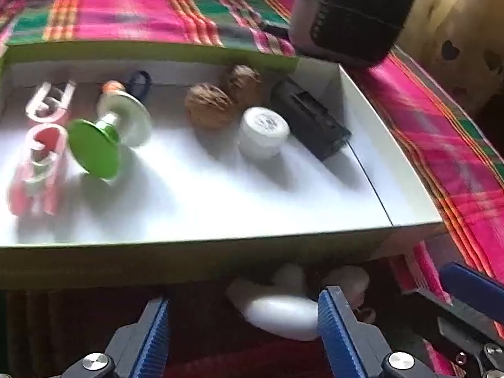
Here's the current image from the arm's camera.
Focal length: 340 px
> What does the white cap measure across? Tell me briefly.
I'd put it at 27 mm.
